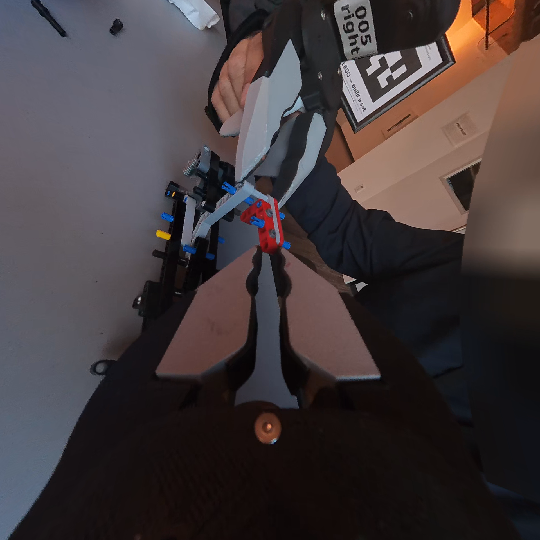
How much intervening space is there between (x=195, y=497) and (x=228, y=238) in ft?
0.743

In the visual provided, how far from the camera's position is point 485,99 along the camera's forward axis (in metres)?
2.075

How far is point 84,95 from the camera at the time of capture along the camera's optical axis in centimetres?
18.9

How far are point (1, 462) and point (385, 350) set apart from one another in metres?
0.159

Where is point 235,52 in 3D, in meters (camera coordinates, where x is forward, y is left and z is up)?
(0.186, 0.028, 0.178)

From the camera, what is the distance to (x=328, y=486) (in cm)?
4.2

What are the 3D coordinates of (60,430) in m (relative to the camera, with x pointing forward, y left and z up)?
(0.109, 0.101, -0.078)

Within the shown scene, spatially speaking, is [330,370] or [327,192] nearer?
[330,370]

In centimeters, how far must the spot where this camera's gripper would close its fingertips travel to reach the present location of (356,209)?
34.1

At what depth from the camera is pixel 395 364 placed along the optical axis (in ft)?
0.220

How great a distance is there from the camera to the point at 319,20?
0.554 feet

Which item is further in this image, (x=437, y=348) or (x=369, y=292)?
(x=369, y=292)

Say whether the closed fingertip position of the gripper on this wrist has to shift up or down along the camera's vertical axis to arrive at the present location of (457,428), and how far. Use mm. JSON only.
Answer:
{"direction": "down", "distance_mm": 52}

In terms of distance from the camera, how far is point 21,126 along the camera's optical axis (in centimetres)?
14.7

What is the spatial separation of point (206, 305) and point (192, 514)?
5.8 cm

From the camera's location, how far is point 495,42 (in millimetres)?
4261

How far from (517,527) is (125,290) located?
417mm

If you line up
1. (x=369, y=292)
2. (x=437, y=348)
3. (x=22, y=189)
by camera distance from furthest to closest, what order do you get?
1. (x=369, y=292)
2. (x=437, y=348)
3. (x=22, y=189)

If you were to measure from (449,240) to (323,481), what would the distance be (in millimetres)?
458

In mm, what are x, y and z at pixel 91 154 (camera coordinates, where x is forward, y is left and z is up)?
(174, 137, 89)

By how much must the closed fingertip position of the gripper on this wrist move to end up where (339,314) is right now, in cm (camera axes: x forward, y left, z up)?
(-6.8, -2.6, -3.1)

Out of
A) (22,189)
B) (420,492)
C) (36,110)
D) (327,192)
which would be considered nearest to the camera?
(420,492)

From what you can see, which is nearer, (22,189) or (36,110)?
(22,189)

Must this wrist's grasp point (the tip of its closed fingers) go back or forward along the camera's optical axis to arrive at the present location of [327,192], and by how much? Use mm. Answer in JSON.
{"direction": "forward", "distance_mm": 243}

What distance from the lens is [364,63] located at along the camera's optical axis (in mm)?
720

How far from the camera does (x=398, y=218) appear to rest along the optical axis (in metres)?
2.393

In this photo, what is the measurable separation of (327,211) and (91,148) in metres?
0.341
